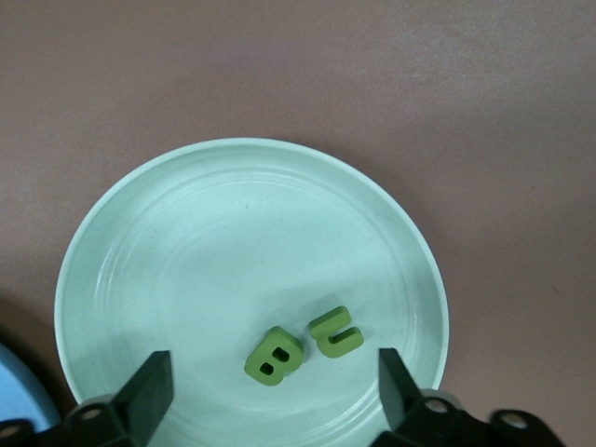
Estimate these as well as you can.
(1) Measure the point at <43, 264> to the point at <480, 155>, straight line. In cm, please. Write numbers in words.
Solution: twenty-five centimetres
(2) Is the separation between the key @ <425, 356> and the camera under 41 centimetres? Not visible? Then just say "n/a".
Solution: n/a
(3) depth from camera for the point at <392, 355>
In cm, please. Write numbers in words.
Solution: fourteen centimetres
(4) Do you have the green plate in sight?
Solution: yes
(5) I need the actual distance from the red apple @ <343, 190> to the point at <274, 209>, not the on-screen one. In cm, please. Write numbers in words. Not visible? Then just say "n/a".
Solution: n/a
